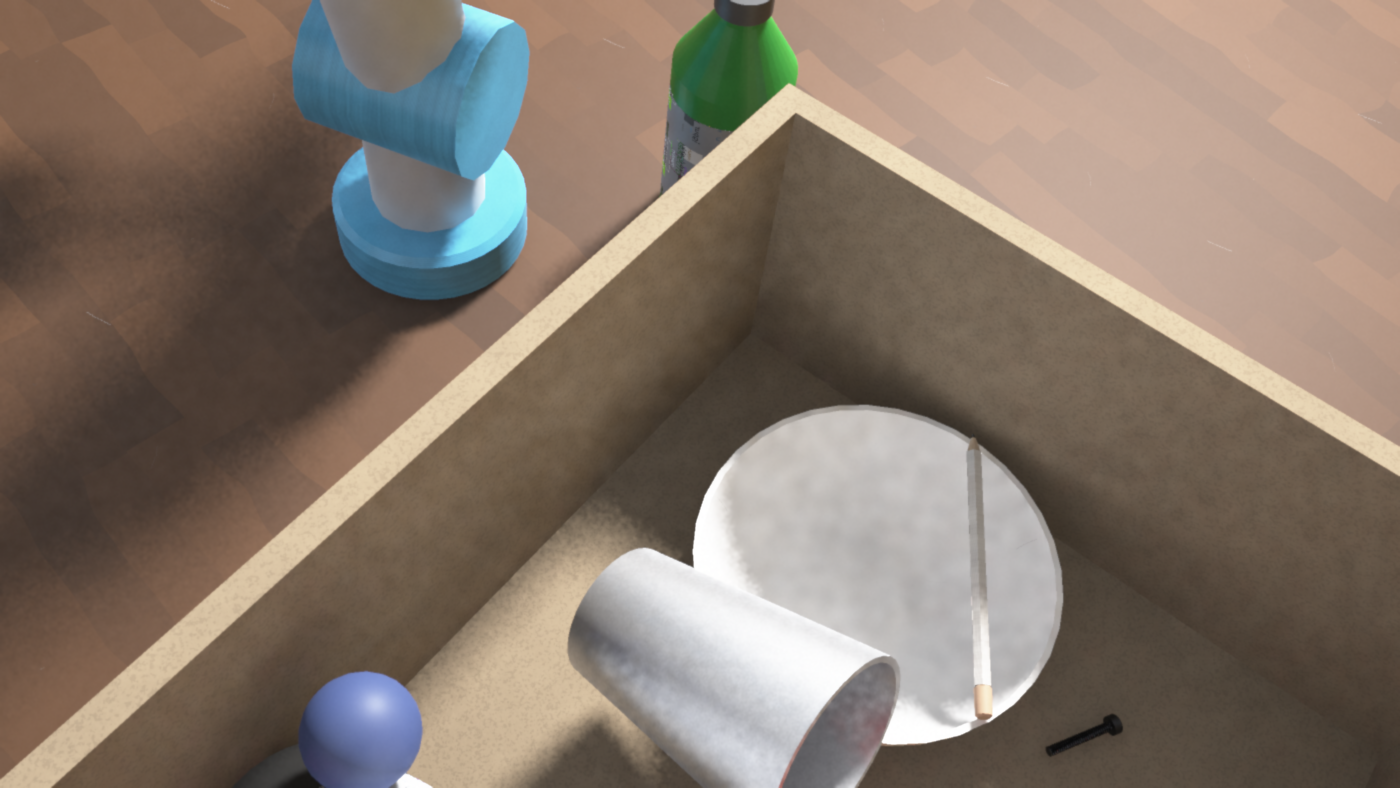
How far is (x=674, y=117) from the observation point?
683 mm

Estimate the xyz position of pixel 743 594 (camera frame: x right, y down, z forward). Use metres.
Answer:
(0.017, 0.080, 0.514)

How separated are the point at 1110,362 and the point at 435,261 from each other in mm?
348

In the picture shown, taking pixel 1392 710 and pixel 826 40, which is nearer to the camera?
pixel 1392 710

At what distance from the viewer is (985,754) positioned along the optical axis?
59.1 centimetres

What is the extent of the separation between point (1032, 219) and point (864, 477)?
234 millimetres

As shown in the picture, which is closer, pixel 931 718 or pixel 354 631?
pixel 354 631

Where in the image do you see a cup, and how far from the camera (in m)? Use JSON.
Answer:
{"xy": [732, 678], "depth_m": 0.475}

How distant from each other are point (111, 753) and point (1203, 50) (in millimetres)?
800

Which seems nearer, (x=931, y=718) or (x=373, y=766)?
(x=373, y=766)

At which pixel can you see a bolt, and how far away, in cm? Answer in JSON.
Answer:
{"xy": [1084, 736], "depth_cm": 59.3}

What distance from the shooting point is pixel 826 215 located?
1.994ft

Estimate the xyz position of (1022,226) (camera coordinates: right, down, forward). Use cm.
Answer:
(13.8, -7.2, 54.9)

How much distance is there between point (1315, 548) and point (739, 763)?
270mm

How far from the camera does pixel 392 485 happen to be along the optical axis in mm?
459

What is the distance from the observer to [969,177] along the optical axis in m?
0.799

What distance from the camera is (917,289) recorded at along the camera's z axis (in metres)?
0.601

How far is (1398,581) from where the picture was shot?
0.529m

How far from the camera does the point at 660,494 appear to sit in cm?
65.2
